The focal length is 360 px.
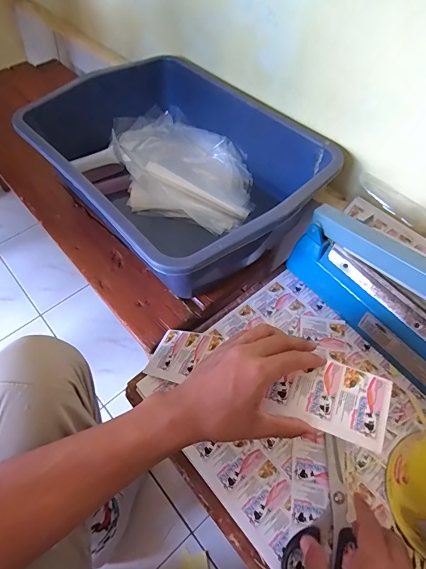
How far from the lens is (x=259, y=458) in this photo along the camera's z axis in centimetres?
44.6

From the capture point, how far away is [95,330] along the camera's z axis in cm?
87.0

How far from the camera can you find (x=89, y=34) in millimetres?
987

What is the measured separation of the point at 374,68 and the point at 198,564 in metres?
0.85

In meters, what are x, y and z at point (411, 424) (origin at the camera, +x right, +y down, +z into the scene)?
(0.256, 0.180, 0.462)

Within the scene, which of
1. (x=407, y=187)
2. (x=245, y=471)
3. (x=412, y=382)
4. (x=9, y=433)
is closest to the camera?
(x=9, y=433)

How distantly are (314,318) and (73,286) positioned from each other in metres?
0.66

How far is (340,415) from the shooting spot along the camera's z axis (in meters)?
0.36

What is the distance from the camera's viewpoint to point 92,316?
893 mm

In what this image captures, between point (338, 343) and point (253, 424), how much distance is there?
244 millimetres

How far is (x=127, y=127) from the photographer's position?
2.599 ft

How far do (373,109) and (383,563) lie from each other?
558 millimetres

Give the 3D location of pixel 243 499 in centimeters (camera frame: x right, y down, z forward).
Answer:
(3.6, 25.3, 42.2)

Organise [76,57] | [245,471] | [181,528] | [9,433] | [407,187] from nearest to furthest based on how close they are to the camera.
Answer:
[9,433], [245,471], [407,187], [181,528], [76,57]

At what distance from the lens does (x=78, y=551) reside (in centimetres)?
38.5

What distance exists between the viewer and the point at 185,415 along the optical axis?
327 mm

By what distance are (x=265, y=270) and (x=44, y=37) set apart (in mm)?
1275

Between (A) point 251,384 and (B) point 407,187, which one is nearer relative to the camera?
(A) point 251,384

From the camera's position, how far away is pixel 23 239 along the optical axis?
3.492 feet

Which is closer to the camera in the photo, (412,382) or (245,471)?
(245,471)

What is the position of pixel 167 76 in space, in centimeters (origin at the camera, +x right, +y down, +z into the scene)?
(-9.6, -44.1, 75.8)

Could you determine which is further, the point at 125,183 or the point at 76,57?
the point at 76,57

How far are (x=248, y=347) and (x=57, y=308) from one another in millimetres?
716
